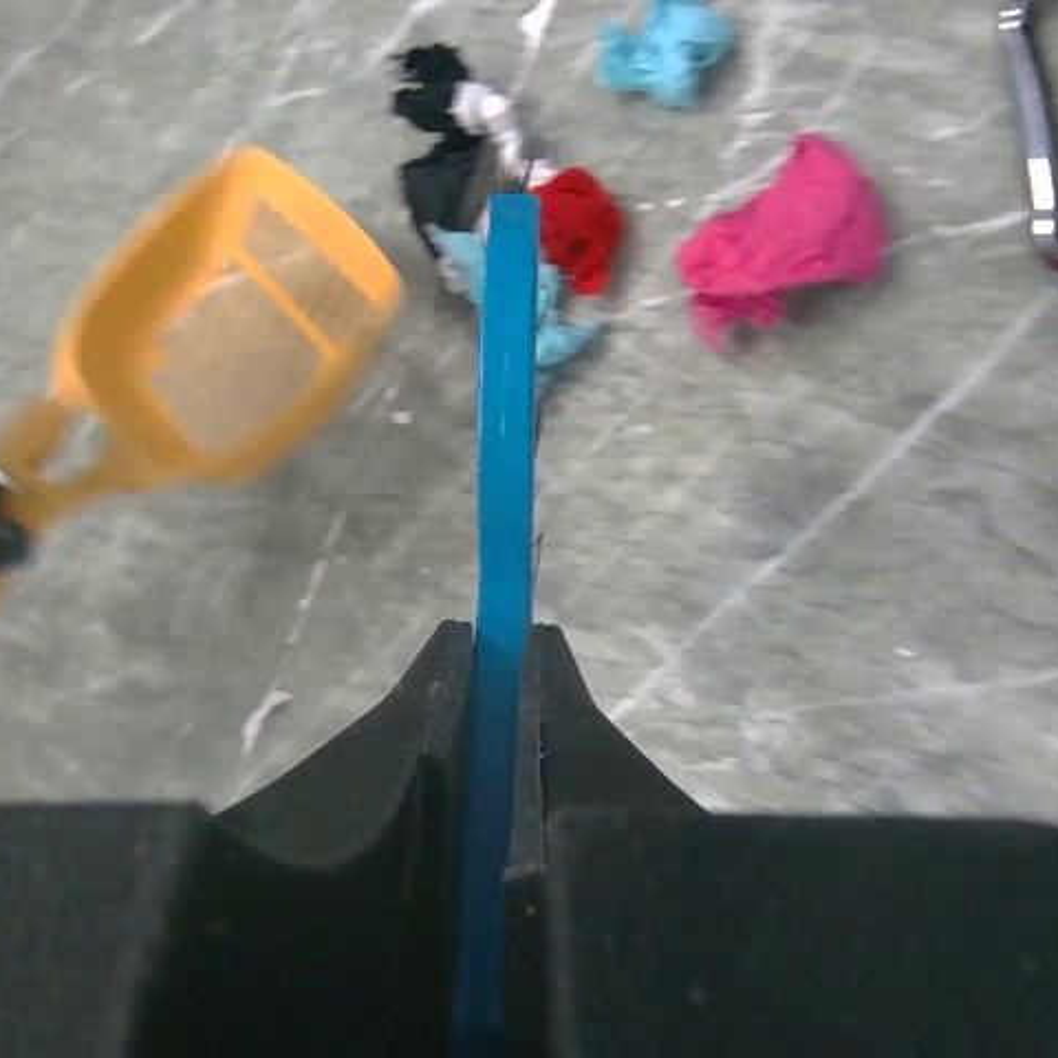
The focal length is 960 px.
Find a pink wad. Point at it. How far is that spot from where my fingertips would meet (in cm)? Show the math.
Where the fingertips would meet: pixel (502, 645), depth ≈ 14.9 cm
Pink wad: pixel (805, 236), depth ≈ 29.1 cm
Ahead = object depth - fingertip depth = 29.1 - 14.9 = 14.2 cm
Right of the fingertips ≈ 8.7 cm
Down from the fingertips ≈ -10.6 cm
Total distance = √(ahead² + right² + down²) = √(14.2² + 8.7² + (-10.6)²) = 19.7 cm
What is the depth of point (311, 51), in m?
0.402
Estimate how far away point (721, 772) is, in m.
0.324
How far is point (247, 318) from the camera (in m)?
0.338
